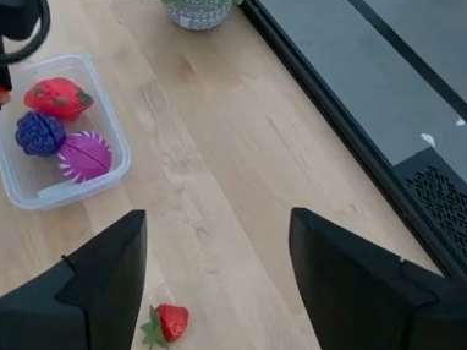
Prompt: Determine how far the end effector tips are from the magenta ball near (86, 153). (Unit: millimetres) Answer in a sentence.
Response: The Euclidean distance from the gripper fingertips to the magenta ball near (86, 153) is 303 mm.

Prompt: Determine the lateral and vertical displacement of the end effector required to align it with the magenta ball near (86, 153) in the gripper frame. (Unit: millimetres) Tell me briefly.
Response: You'd move 103 mm to the left and 78 mm down.

